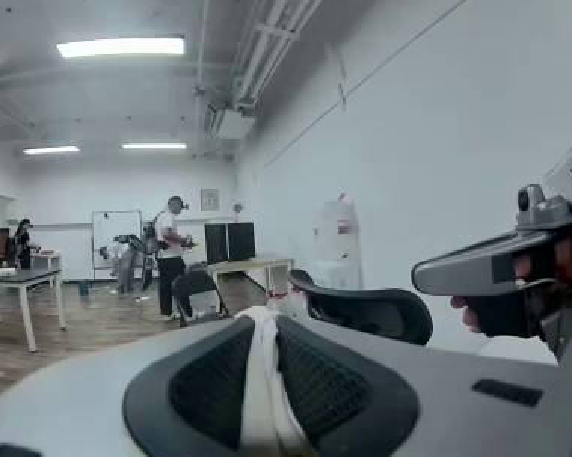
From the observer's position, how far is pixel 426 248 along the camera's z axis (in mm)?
1205

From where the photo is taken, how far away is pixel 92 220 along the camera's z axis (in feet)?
13.505

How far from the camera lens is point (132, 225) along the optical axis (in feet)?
14.840

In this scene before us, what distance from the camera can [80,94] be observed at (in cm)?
244.3

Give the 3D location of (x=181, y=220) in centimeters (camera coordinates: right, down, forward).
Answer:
(-241.0, -15.1, 496.6)

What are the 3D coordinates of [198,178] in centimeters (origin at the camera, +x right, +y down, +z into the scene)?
(-208.2, -117.9, 510.2)

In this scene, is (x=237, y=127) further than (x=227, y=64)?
Yes

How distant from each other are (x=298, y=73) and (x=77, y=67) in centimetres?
301.1

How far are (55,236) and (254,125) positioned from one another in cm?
512.5

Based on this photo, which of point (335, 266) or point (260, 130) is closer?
point (335, 266)

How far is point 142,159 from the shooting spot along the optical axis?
14.913 ft

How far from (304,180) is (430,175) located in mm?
1445

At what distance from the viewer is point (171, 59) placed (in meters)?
2.358

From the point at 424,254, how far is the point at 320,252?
75.1 cm

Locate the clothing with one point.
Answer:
(261, 379)

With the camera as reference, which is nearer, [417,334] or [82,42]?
[417,334]

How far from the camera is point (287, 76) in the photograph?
2545 mm

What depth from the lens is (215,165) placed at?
5271 millimetres
